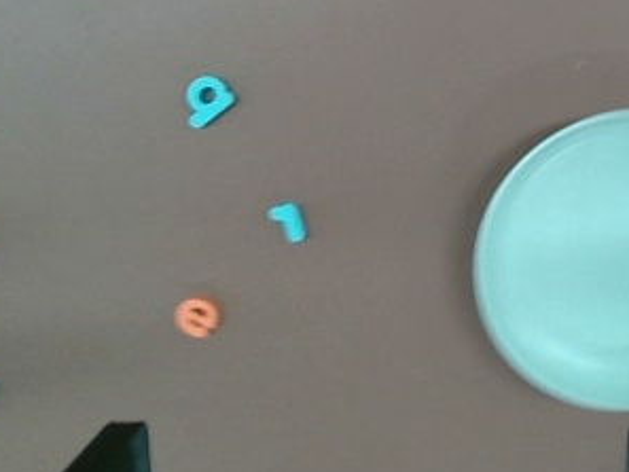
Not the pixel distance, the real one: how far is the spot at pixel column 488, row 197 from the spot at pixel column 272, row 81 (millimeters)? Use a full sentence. Taking depth into account, the spot at pixel column 488, row 197 and the spot at pixel column 272, row 81 are 157 millimetres apart.
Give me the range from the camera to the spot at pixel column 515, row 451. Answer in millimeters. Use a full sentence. From the lens, the spot at pixel column 515, row 451 is about 569 millimetres away.
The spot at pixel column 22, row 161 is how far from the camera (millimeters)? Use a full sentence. In camera coordinates, the spot at pixel column 22, row 161 has a depth of 562 millimetres.
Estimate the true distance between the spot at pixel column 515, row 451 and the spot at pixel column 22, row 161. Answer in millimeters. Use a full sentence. Taking depth into account, the spot at pixel column 515, row 451 and the spot at pixel column 22, row 161 are 381 millimetres apart.
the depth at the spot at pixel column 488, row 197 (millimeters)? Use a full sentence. The spot at pixel column 488, row 197 has a depth from the camera of 523 millimetres.
